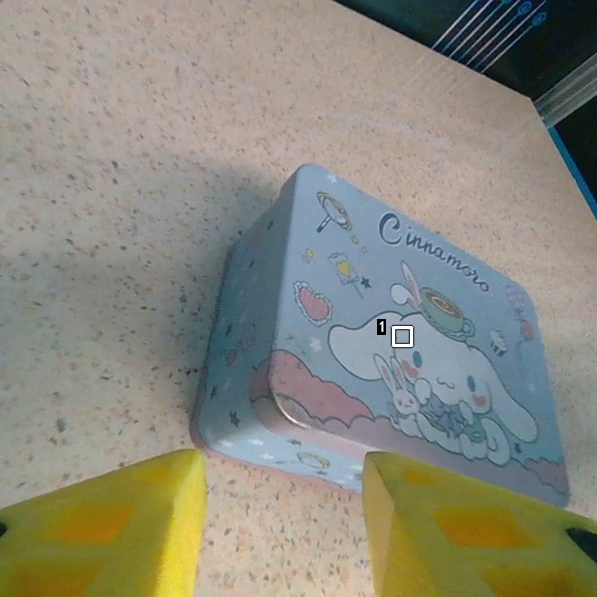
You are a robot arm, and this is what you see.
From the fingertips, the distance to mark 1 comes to 133 millimeters.
